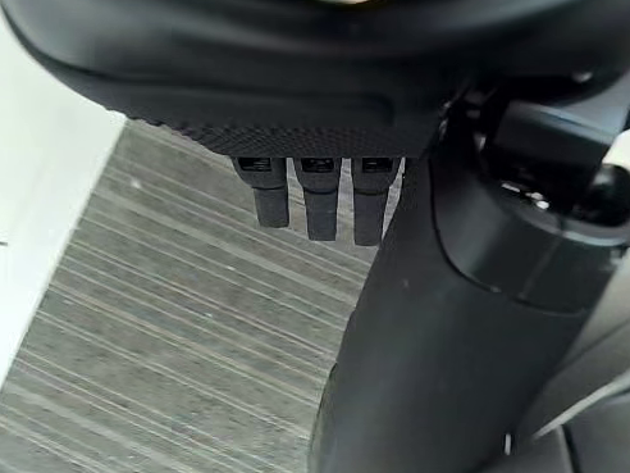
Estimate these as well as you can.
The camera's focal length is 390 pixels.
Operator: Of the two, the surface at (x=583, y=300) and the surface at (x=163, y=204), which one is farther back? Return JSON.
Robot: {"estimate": "surface at (x=163, y=204)"}
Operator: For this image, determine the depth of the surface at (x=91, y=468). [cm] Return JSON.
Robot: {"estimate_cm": 49.6}
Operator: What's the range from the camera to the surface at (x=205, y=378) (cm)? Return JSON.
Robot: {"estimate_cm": 48.5}
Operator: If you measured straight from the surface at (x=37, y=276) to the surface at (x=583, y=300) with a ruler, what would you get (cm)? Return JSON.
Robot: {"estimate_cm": 59.4}
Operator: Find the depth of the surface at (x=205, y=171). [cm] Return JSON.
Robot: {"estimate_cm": 52.1}
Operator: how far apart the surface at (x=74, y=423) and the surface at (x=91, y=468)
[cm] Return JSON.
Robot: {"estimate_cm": 5.6}
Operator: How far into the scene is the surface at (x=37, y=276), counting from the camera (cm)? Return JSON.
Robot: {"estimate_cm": 51.5}
